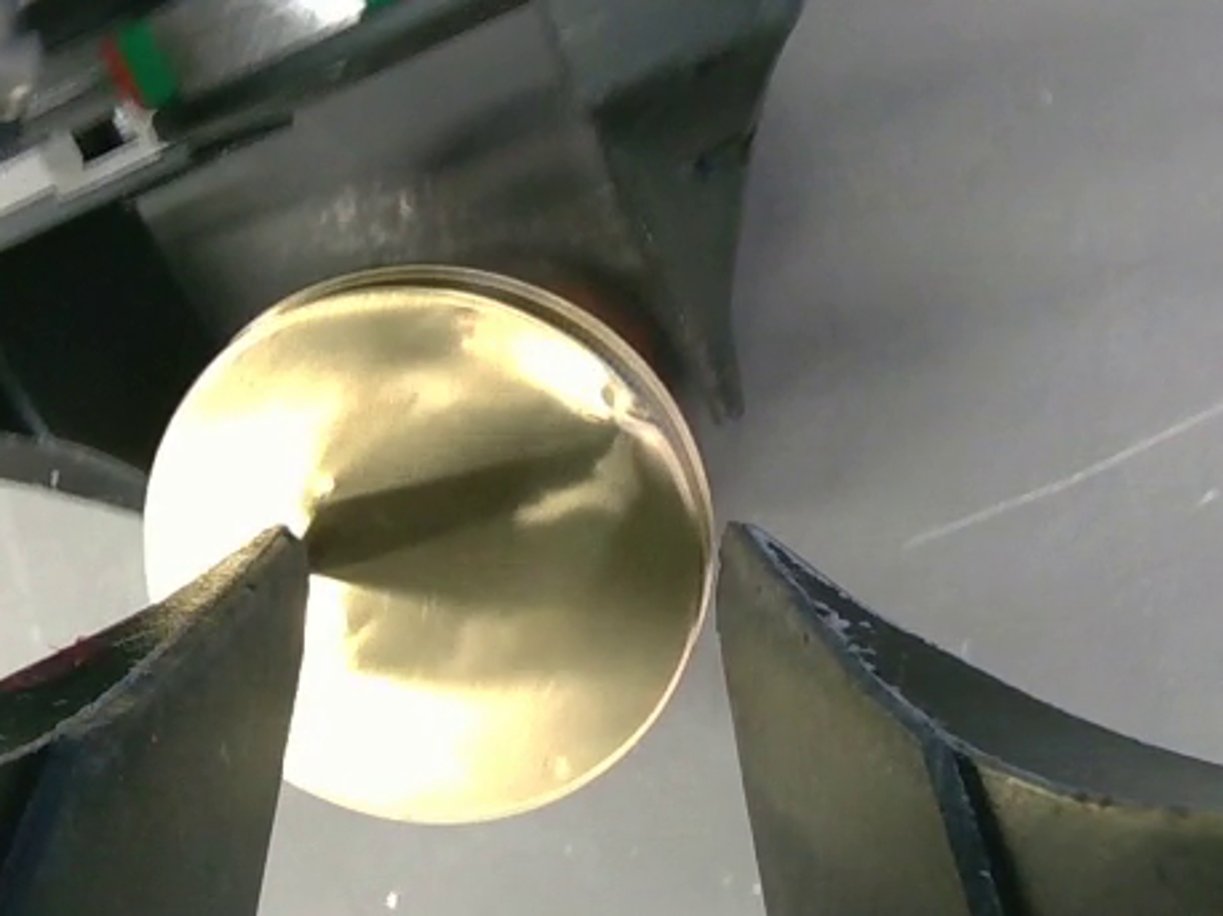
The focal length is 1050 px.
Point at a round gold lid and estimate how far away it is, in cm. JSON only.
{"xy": [490, 479], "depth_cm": 14.4}
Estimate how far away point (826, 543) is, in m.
0.209
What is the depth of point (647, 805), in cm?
22.8
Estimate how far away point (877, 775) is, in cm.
8.3
